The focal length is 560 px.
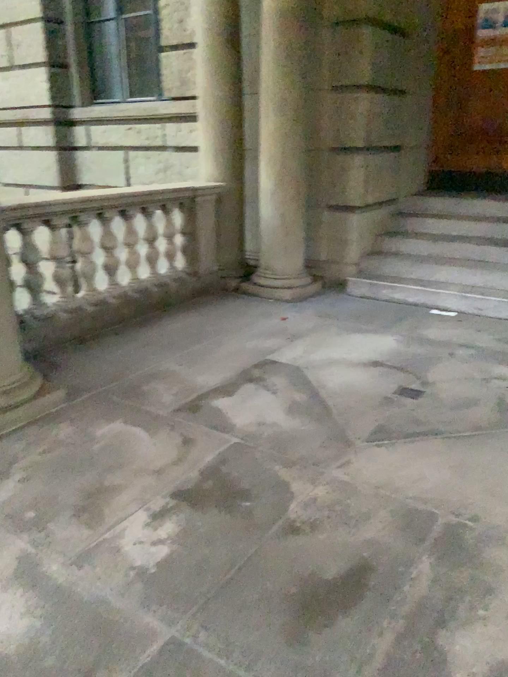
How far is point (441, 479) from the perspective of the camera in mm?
2408

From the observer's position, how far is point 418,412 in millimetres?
2996

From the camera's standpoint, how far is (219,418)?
296 cm

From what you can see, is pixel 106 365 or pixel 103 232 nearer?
pixel 106 365

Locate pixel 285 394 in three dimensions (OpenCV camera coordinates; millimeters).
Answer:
(190, 364, 3240)

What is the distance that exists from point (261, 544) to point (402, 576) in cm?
49

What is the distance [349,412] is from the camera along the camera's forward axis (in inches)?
118

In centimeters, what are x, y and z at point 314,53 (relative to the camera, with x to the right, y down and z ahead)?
(52, -234, 472)

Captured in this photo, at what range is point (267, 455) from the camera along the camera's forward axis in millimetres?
2607

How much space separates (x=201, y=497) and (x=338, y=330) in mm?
2245

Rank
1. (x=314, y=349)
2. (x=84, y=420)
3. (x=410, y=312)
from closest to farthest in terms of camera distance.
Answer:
(x=84, y=420)
(x=314, y=349)
(x=410, y=312)

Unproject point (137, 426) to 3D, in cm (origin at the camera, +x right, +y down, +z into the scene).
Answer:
(-59, 48, 286)

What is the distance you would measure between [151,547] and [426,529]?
3.32ft

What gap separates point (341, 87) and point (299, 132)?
2.07 ft

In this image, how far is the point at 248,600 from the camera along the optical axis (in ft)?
5.81

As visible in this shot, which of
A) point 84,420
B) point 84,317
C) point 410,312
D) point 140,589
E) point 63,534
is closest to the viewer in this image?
point 140,589

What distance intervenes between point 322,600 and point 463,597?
44cm

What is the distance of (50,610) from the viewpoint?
173 centimetres

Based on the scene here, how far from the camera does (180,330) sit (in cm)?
425

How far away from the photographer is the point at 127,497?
2285 mm

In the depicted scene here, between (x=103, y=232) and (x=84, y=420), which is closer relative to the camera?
(x=84, y=420)

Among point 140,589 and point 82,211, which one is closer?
point 140,589

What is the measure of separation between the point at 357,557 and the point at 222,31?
442cm
